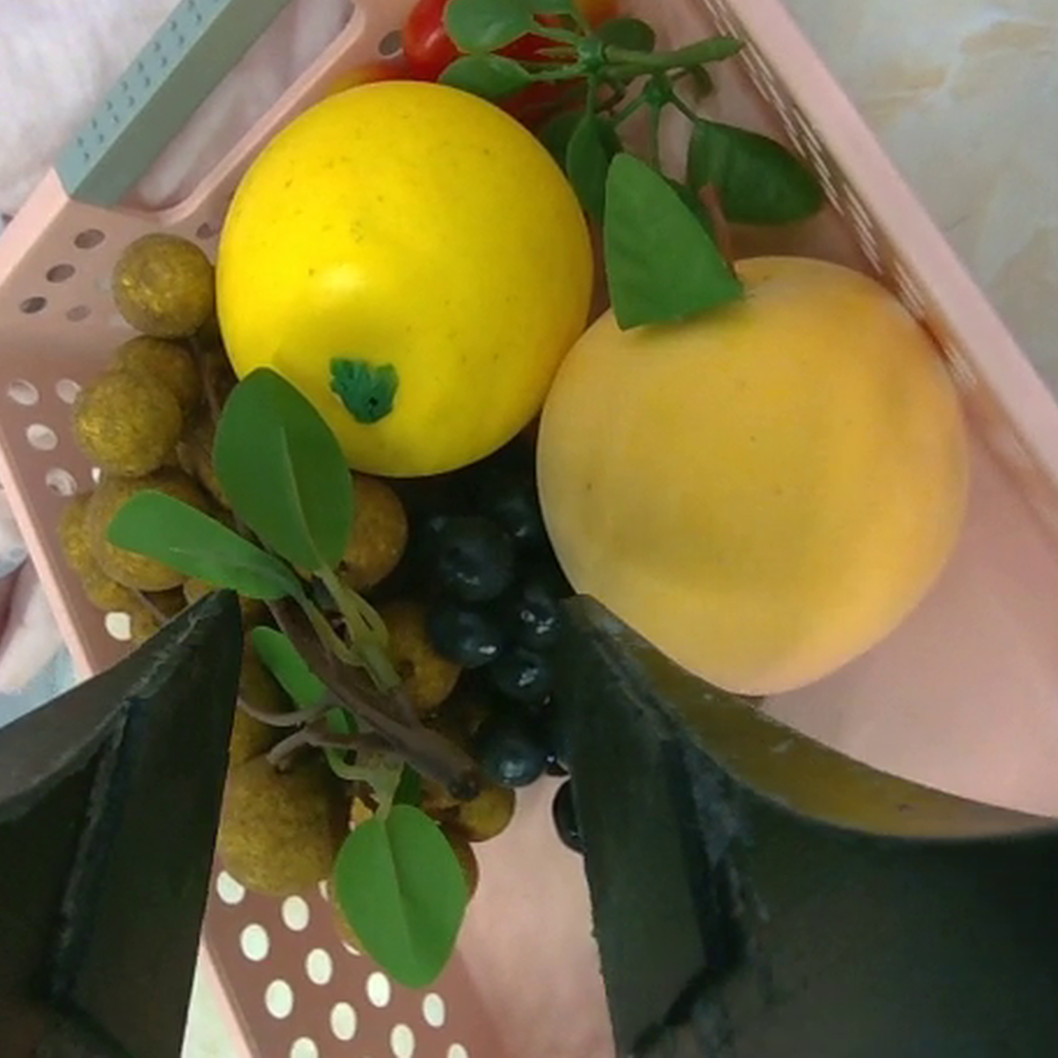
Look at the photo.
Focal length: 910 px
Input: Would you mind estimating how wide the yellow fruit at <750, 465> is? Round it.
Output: Probably around 7 centimetres.
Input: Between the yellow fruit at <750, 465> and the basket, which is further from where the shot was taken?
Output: the basket
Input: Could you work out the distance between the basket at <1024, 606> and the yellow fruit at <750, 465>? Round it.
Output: Roughly 9 centimetres.
